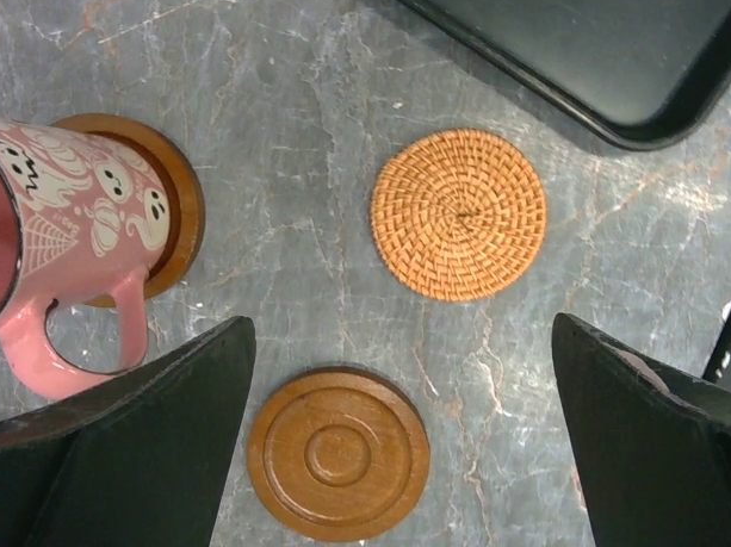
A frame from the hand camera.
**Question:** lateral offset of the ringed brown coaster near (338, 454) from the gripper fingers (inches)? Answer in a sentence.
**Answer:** The left-right offset of the ringed brown coaster near (338, 454) with respect to the end effector is 1.6 inches to the left.

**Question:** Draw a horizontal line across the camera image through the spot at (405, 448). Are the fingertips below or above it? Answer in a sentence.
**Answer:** In the camera image, the fingertips are above the spot at (405, 448).

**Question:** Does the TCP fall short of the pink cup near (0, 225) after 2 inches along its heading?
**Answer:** yes

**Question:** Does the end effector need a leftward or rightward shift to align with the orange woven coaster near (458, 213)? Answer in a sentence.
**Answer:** With the gripper as reference, the orange woven coaster near (458, 213) sits to the right.

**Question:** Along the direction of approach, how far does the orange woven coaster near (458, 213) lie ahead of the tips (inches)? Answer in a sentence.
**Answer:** The approach-axis offset between the TCP and the orange woven coaster near (458, 213) is 4.9 inches.

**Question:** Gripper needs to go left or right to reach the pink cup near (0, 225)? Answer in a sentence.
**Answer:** With respect to the fingers, the pink cup near (0, 225) is located on the left.

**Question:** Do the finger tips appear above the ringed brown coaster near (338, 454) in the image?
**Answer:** Yes.

